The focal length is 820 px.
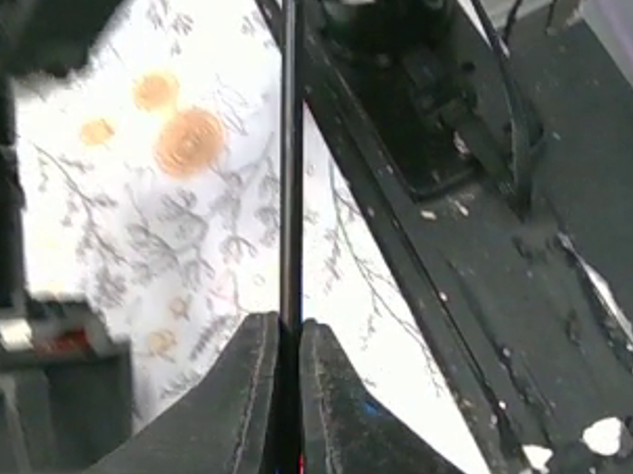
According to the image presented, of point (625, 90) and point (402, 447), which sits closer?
point (402, 447)

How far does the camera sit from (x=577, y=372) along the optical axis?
346mm

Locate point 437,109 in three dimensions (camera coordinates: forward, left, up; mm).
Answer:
(397, -58, 61)

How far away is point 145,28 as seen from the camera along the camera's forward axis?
46.4 centimetres

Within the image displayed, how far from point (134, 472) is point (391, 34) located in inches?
13.45

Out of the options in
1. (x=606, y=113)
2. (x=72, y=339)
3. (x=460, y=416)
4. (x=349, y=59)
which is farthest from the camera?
(x=349, y=59)

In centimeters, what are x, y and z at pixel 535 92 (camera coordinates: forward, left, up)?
(39.5, -10.5, 6.9)

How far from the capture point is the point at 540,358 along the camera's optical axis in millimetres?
352

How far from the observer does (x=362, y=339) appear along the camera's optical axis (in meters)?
0.368

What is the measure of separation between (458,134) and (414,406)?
129mm

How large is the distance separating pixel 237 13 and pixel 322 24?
60mm

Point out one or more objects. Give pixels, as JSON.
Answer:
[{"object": "pole", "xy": [291, 130]}]

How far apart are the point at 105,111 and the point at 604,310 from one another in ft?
0.906

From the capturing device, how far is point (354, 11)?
38.1 centimetres

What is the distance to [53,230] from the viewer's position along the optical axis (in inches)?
16.78

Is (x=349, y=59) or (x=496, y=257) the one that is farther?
(x=349, y=59)

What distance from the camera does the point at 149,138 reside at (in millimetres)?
435

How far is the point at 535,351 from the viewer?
353 mm
